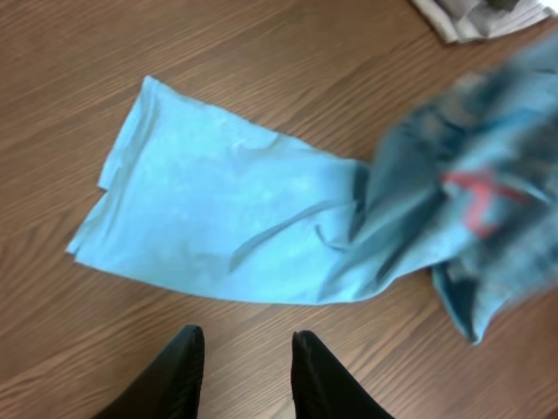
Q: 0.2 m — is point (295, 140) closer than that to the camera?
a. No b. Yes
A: a
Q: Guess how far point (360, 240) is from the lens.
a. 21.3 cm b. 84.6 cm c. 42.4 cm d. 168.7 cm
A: c
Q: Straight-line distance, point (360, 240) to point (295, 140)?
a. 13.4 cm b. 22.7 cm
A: a
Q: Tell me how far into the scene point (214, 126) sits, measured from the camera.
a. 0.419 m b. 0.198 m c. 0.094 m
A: a
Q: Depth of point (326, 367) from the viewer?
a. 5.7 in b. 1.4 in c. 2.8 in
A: c
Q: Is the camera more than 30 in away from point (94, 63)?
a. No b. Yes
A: a
